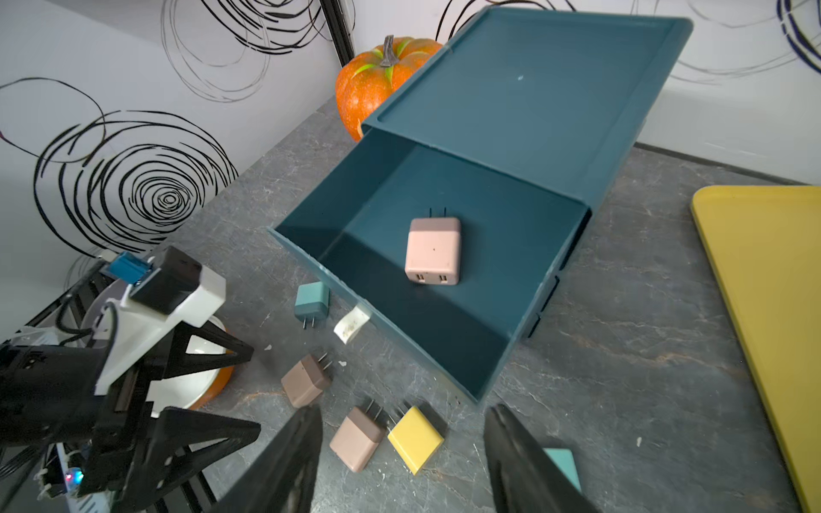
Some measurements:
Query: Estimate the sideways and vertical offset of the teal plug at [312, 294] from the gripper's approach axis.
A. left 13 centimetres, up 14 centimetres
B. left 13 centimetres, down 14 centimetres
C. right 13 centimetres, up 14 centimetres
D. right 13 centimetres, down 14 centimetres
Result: B
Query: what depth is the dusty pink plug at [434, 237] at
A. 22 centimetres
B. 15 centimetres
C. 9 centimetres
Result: A
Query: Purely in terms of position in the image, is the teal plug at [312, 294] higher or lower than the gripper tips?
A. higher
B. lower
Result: A
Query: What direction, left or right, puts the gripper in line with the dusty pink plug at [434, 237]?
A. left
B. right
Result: B
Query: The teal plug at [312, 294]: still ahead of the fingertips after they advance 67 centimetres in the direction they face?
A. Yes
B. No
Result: B
